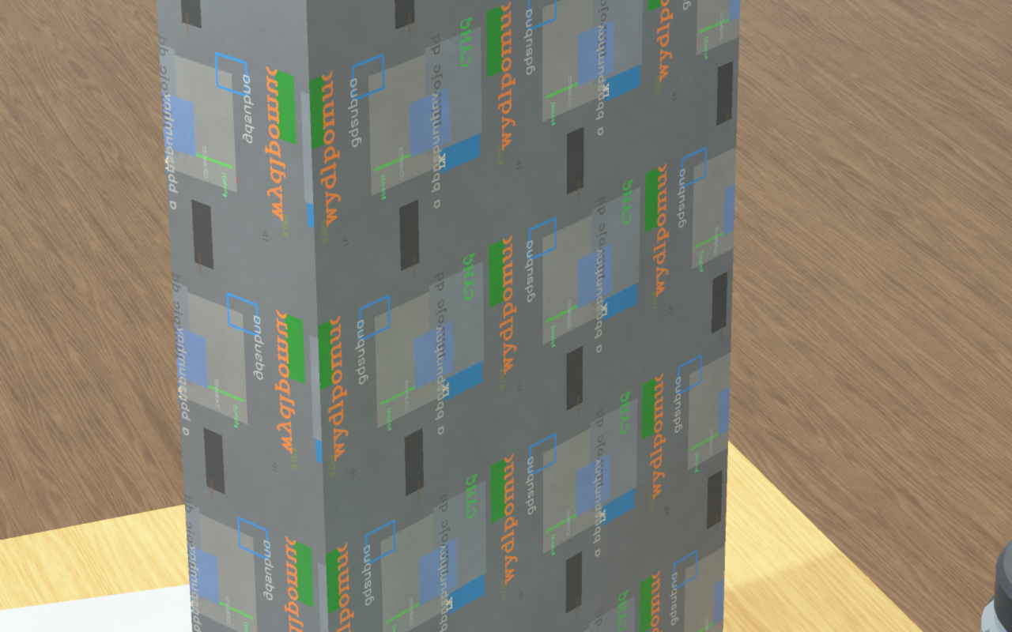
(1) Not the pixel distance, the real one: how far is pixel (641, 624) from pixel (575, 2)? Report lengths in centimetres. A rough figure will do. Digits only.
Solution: 22
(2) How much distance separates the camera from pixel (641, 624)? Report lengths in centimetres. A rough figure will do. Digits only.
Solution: 102
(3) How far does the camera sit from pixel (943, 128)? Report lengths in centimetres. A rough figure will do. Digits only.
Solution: 400
